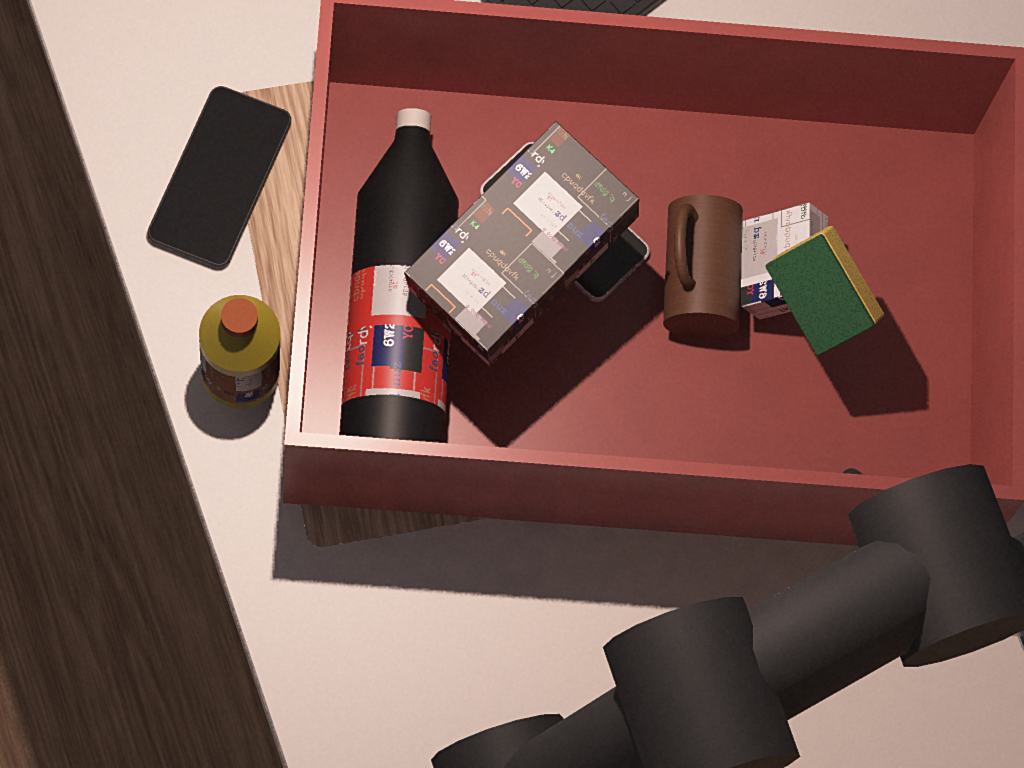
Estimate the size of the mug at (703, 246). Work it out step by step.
Physical size ~ 12.3 cm
Opposite edges: (700, 337), (706, 195)
Size in the image = sqrt((706 - 700)**2 + (337 - 195)**2) = 142 px
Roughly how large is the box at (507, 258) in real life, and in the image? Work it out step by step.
Physical size ~ 18.4 cm
Opposite edges: (444, 321), (602, 164)
Size in the image = sqrt((602 - 444)**2 + (321 - 164)**2) = 223 px
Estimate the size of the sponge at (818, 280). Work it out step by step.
Physical size ~ 9.0 cm
Opposite edges: (797, 244), (852, 337)
Size in the image = sqrt((852 - 797)**2 + (337 - 244)**2) = 108 px
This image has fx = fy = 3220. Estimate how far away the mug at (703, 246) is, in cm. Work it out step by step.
Depth = focal length * physical size / size in the image = 3220 * 12.3 / 142 = 278.9 cm
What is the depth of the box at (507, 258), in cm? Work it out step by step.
Depth = focal length * physical size / size in the image = 3220 * 18.4 / 223 = 265.7 cm
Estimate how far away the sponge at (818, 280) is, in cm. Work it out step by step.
Depth = focal length * physical size / size in the image = 3220 * 9.0 / 108 = 268.3 cm
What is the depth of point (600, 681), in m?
2.70
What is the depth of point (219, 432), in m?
2.74
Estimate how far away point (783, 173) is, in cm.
285.4
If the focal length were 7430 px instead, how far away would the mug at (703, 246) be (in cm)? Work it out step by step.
Depth = focal length * physical size / size in the image = 7430 * 12.3 / 142 = 643.6 cm
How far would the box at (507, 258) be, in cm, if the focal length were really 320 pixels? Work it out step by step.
Depth = focal length * physical size / size in the image = 320 * 18.4 / 223 = 26.4 cm
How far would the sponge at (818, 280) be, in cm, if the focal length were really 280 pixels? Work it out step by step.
Depth = focal length * physical size / size in the image = 280 * 9.0 / 108 = 23.3 cm
